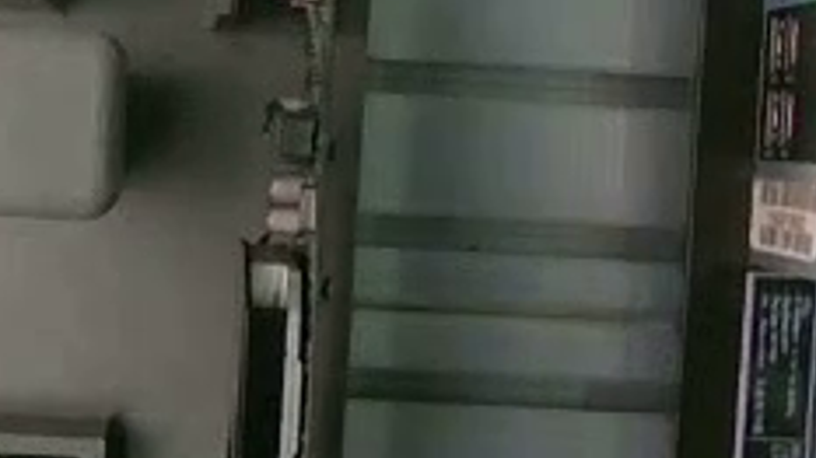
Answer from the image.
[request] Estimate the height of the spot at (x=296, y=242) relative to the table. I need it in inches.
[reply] 2.9
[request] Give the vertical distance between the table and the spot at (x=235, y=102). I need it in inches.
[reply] 0.0
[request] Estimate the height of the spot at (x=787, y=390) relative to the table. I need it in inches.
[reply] 0.6
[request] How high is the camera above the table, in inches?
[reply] 13.9
